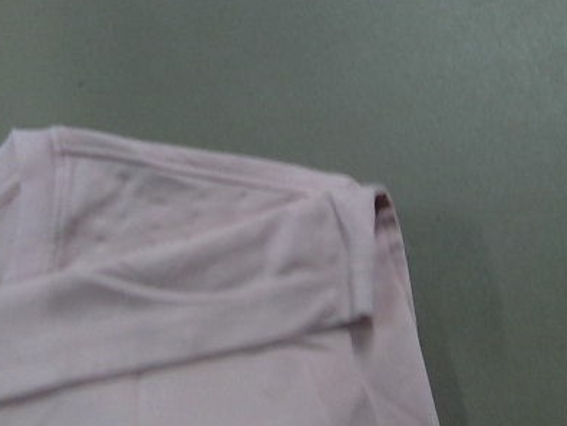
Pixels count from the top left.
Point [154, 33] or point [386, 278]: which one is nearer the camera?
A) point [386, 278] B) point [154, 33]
A)
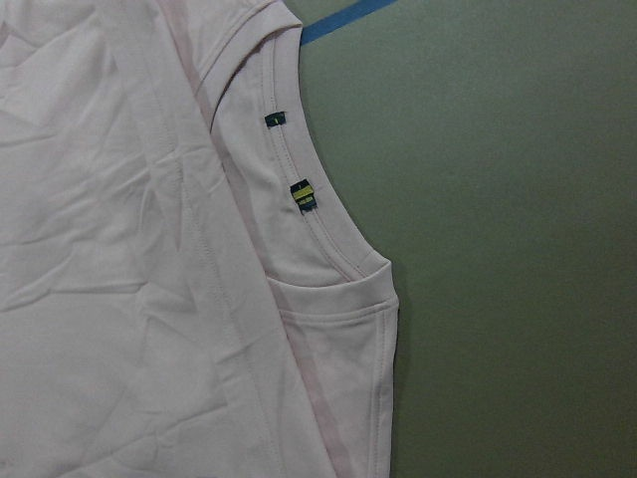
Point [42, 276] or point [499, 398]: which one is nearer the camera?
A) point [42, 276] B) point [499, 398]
B)
